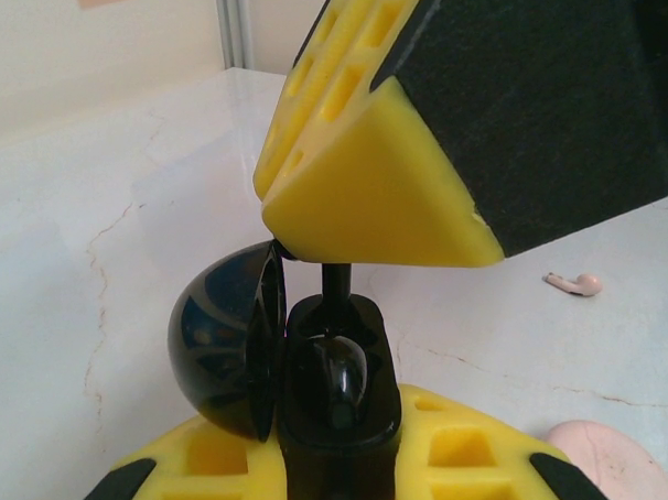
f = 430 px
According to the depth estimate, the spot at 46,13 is 496 mm from the camera.
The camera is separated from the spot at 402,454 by 71 mm.
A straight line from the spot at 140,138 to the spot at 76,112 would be 147 mm long.
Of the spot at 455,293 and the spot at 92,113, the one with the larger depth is the spot at 92,113.
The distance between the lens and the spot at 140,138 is 486 mm.
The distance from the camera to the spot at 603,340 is 250 mm.
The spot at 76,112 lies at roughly 559 mm from the camera.
